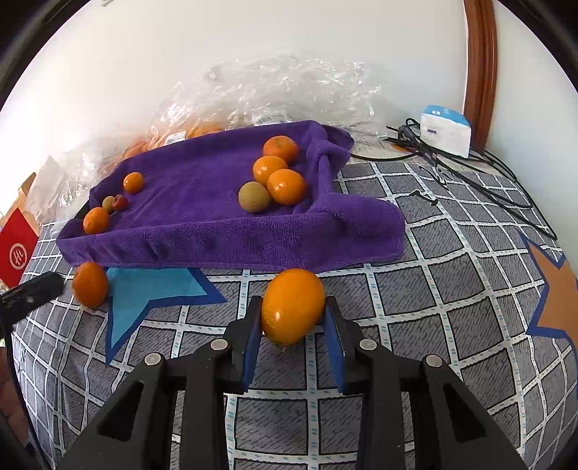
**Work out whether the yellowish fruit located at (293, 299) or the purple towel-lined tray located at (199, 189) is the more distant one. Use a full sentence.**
Out of the yellowish fruit located at (293, 299) and the purple towel-lined tray located at (199, 189), the one further from the camera is the purple towel-lined tray.

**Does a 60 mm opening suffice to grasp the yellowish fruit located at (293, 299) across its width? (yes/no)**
Yes.

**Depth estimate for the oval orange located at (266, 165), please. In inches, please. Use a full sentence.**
Along the camera's viewing axis, the oval orange located at (266, 165) is 7.9 in out.

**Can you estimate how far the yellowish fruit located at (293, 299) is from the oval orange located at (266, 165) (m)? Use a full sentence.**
distance from the oval orange located at (266, 165) to the yellowish fruit located at (293, 299) is roughly 0.144 m

